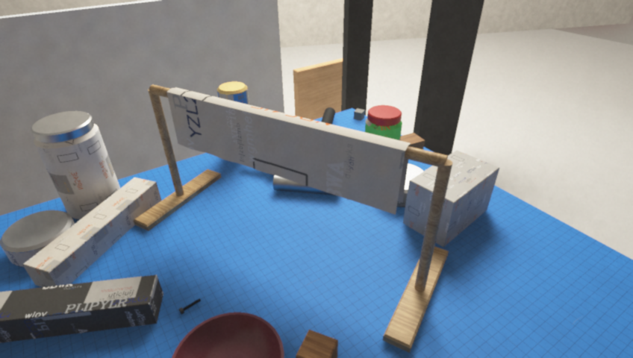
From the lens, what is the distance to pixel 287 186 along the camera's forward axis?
635 millimetres

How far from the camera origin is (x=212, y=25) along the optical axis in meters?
1.004

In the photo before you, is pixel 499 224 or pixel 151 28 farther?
pixel 151 28

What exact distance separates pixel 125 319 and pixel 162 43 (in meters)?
0.737

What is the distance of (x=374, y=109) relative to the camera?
0.676 meters

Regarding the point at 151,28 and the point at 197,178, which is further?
the point at 151,28

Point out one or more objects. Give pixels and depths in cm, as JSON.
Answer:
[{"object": "box", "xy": [92, 235], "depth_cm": 51.1}, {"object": "jar", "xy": [75, 160], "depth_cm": 53.6}, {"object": "can", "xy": [33, 234], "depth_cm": 51.7}]

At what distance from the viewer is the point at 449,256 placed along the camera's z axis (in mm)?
523

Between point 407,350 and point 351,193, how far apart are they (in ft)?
0.573

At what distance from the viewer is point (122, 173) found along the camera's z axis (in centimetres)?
105.1

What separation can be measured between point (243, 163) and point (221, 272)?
0.145 metres

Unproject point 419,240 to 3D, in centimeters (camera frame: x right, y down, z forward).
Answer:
(14.6, 8.7, 54.9)

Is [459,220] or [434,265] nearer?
[434,265]

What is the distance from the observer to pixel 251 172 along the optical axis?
69.9cm

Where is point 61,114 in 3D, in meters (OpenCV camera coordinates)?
(-0.366, -0.093, 0.559)

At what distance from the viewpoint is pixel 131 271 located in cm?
50.7

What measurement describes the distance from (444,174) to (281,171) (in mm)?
192

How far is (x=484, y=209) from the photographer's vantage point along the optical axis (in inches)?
23.37
